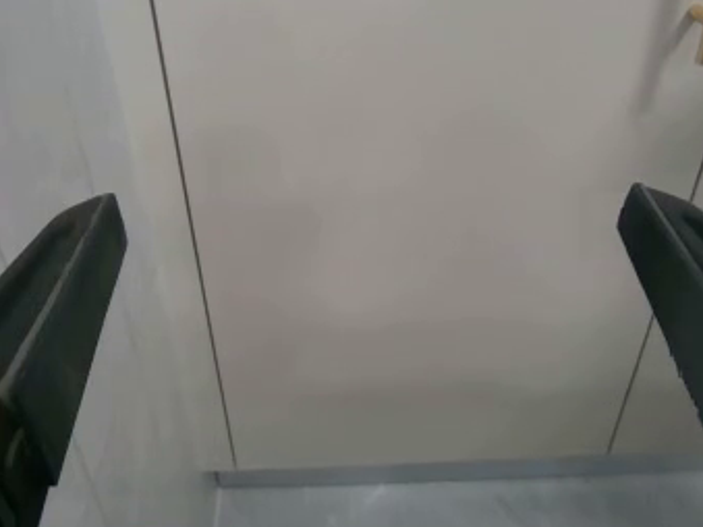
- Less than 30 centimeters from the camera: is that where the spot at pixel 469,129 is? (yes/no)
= no
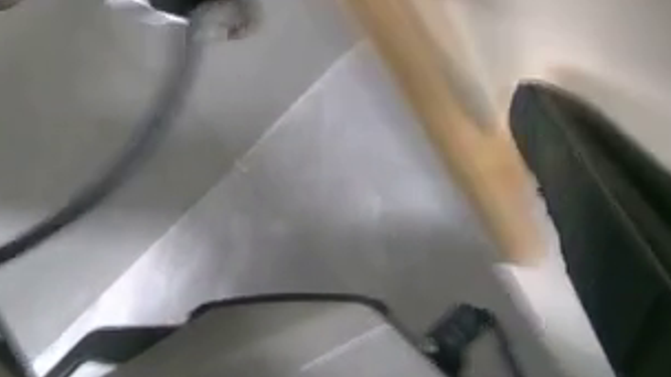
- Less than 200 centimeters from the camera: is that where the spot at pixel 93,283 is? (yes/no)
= yes
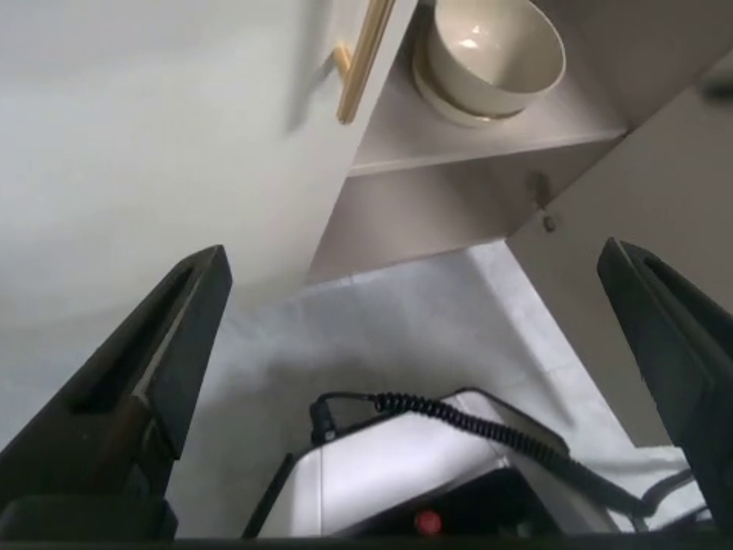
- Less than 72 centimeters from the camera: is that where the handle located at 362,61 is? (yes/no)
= yes
